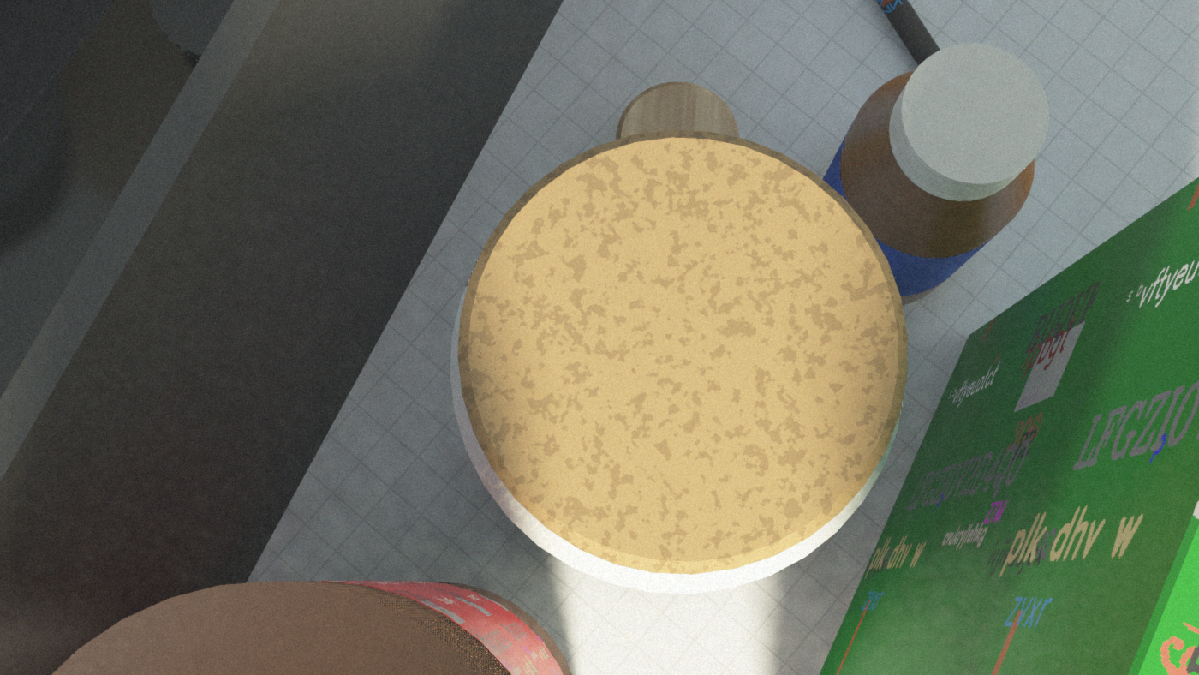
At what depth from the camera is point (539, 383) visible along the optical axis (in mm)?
233

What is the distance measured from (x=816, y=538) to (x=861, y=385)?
3.1cm

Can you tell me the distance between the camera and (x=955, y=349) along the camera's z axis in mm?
377

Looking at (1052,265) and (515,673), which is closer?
(515,673)

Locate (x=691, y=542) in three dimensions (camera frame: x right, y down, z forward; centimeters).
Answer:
(1.5, 3.3, 22.9)

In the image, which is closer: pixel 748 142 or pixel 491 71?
pixel 748 142

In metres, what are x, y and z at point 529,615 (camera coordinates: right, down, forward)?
(-0.018, 0.072, 0.364)

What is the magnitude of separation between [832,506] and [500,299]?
65 mm

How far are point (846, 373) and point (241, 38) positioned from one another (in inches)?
4.34

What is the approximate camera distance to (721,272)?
236 millimetres

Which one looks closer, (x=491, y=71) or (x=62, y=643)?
(x=62, y=643)

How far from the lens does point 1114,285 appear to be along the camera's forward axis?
9.84 inches

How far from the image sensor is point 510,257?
237 mm

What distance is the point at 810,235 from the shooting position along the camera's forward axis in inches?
9.35

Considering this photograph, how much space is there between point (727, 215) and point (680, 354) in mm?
25

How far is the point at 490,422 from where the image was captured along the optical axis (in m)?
0.232

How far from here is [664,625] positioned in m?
0.365
